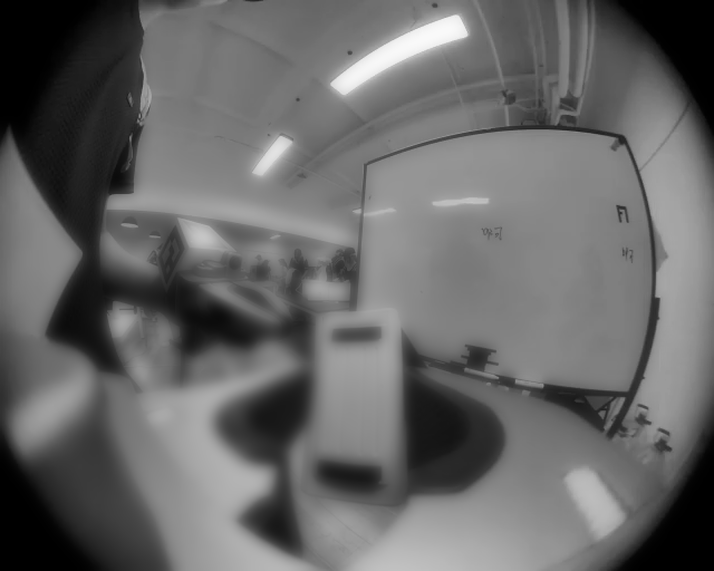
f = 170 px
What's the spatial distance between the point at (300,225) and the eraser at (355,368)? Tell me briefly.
Looks like 5.34 m.
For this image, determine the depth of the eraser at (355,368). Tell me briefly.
Around 0.09 m.
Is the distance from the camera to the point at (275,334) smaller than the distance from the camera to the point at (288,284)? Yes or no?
Yes.
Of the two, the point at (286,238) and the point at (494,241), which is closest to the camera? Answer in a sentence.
The point at (494,241) is closer to the camera.
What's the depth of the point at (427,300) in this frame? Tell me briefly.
0.64 m, roughly.
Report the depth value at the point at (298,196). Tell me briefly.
4.50 m.
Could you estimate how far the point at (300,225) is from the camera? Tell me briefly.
Around 4.82 m.
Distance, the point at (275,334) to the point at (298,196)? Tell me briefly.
About 5.33 m.
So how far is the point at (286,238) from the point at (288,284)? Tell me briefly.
approx 2.66 m
